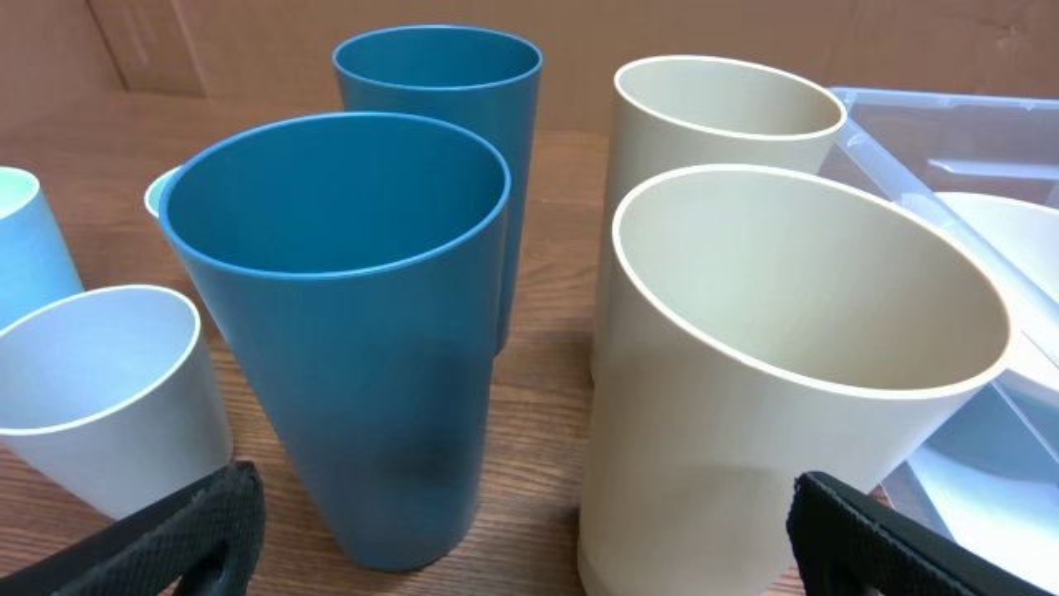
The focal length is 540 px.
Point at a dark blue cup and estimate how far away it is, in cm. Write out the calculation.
Pixel: (333, 214)
Edges: (291, 120), (480, 461)
Apparent size = √((480 − 291)² + (461 − 120)²) = 390 px
Actual size ≈ 13.4 cm
Distance = focal length × actual size / apparent size = 540 × 13.4 / 390 = 18.6 cm
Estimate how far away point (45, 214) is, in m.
0.29
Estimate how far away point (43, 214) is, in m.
0.29
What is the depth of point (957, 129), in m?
0.32
